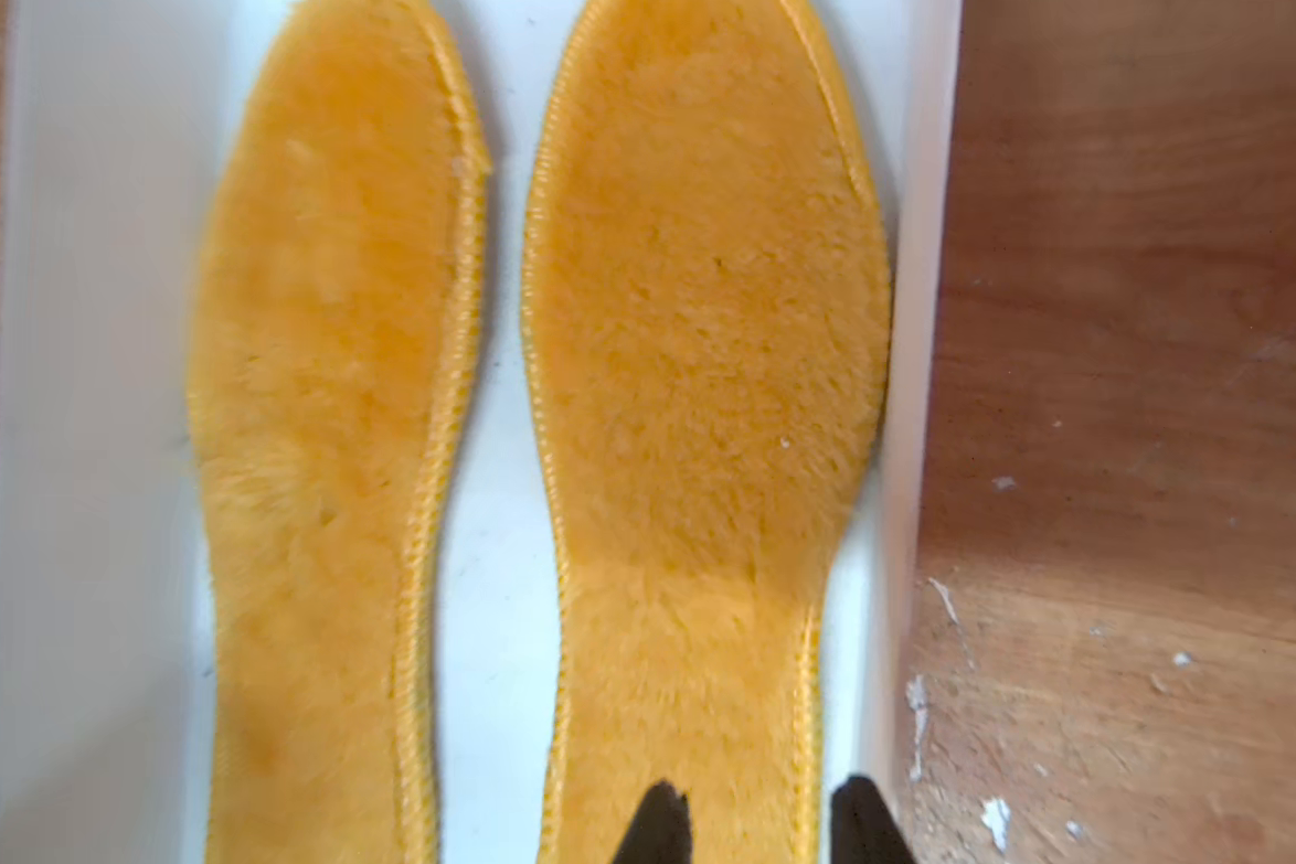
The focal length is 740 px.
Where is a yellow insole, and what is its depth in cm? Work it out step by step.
Location: (709, 327)
Endpoints: (548, 503), (854, 503)
Size in pixels = 854 - 548 = 306 px
Actual size ≈ 6.6 cm
Depth = focal length * actual size / size in pixels = 740 * 6.6 / 306 = 16.0 cm
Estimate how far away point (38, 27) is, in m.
0.152
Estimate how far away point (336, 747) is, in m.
0.173
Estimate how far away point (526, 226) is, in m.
0.165
